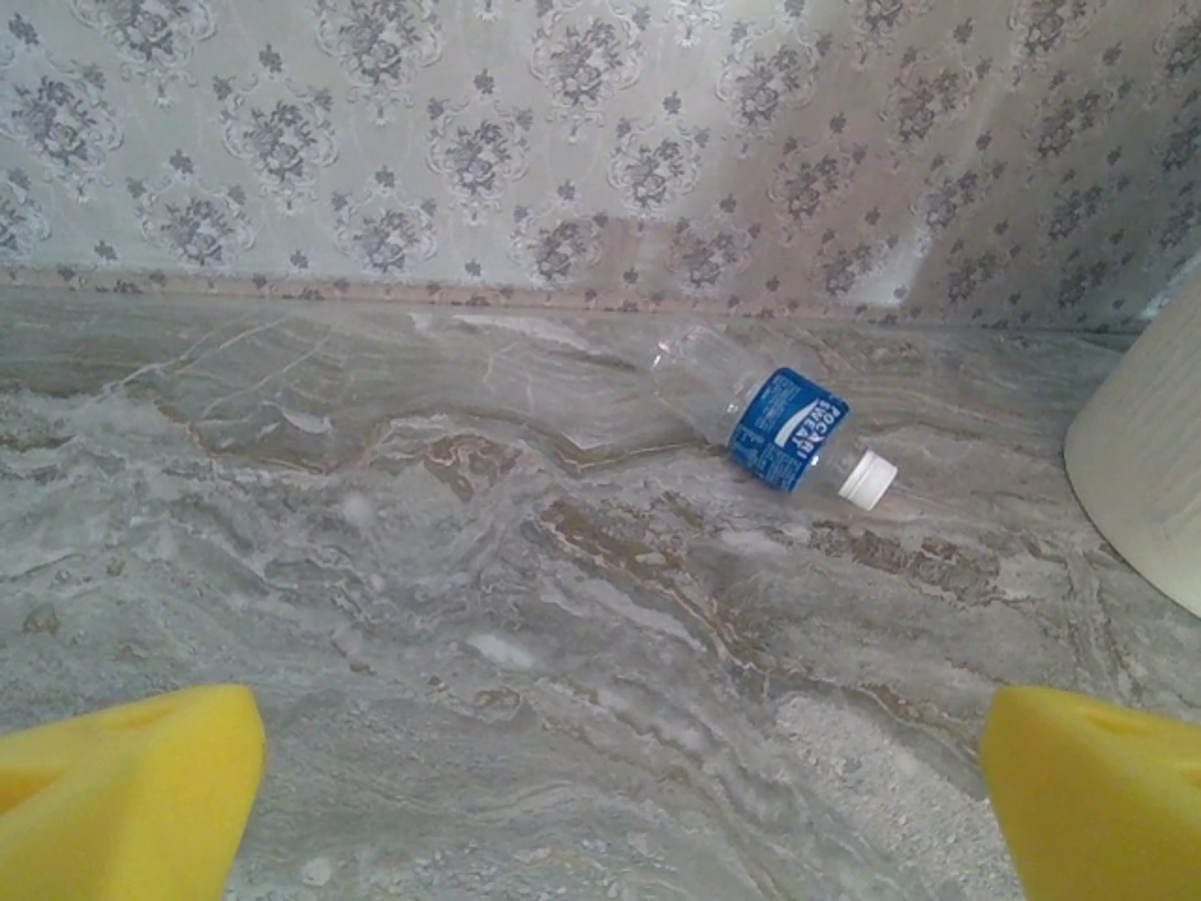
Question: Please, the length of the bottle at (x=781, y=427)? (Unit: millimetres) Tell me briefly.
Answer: Lengthwise, the bottle at (x=781, y=427) comes in at around 156 mm.

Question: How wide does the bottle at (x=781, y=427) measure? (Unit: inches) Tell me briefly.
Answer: For the bottle at (x=781, y=427), the width is 2.4 in.

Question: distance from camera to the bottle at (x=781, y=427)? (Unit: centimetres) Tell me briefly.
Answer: The bottle at (x=781, y=427) appears at a camera distance of 41.2 cm.

